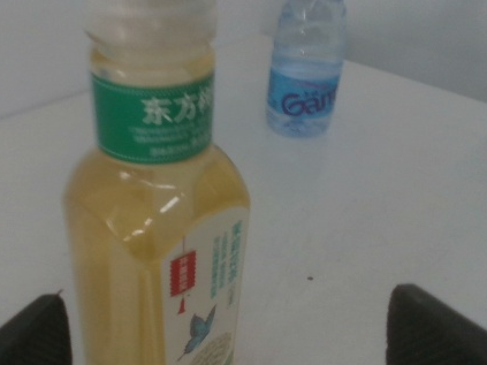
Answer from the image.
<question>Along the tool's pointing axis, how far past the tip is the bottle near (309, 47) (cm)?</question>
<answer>34.6 centimeters in the pointing direction.</answer>
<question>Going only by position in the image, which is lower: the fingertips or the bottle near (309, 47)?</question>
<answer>In the image, the fingertips appear lower than the bottle near (309, 47).</answer>
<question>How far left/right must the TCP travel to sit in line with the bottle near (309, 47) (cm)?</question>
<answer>Probably 8.0 centimeters right.</answer>
